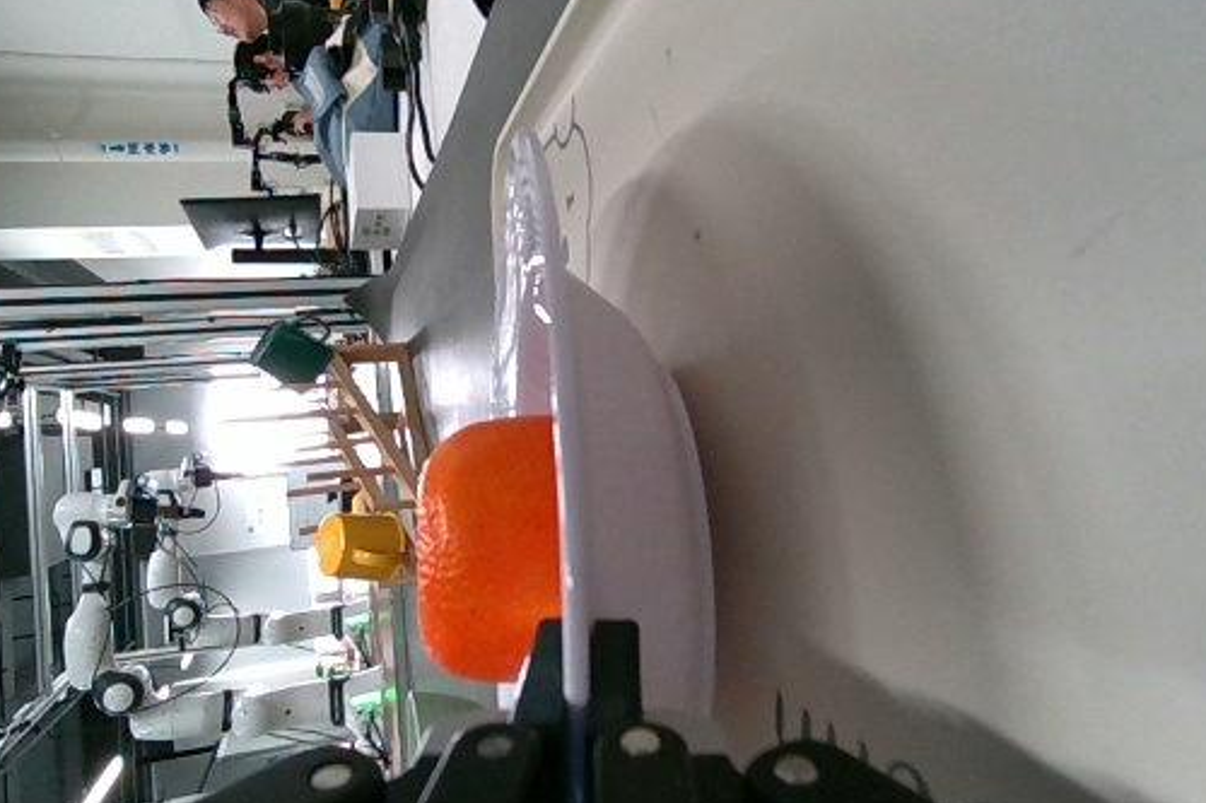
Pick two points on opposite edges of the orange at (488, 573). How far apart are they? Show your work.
True size ≈ 5.8 cm
Edge pixels: (482, 423), (493, 680)
Size in the image = √((493 − 482)² + (680 − 423)²) = 257 px
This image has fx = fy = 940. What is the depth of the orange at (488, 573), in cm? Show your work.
Depth = focal length × true size ÷ size in the image = 940 × 5.8 ÷ 257 = 21.2 cm
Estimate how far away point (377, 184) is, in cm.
109.1
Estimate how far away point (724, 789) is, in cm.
11.5
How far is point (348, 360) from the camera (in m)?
1.112
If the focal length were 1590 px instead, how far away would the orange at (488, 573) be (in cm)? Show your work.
Depth = focal length × true size ÷ size in the image = 1590 × 5.8 ÷ 257 = 35.9 cm
